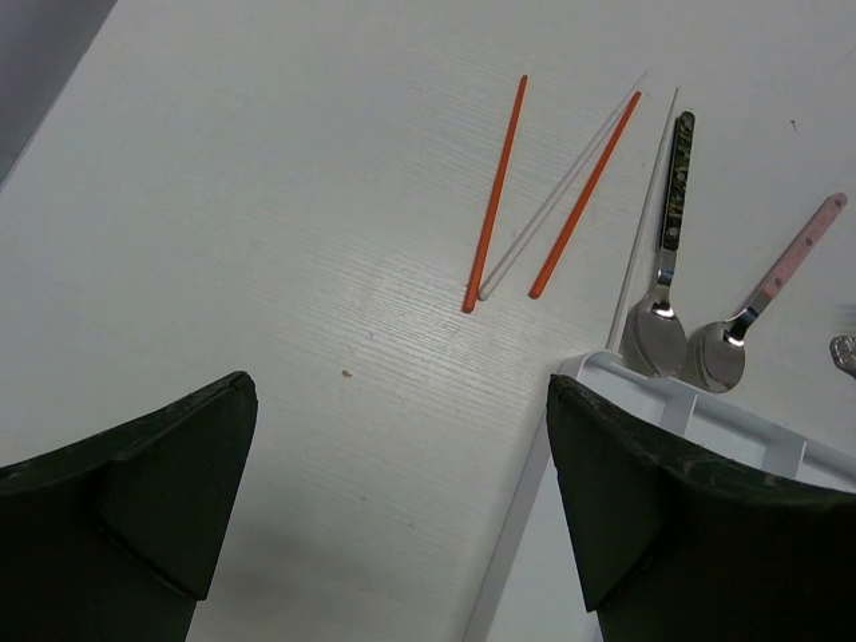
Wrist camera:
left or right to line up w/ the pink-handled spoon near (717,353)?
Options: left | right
right
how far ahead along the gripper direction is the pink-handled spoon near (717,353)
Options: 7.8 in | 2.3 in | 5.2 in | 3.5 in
5.2 in
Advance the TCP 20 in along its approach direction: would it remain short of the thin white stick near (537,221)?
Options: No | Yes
No
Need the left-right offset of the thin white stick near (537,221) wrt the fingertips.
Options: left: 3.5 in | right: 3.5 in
right: 3.5 in
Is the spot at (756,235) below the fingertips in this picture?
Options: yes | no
no
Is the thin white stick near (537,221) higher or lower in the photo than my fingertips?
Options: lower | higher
higher
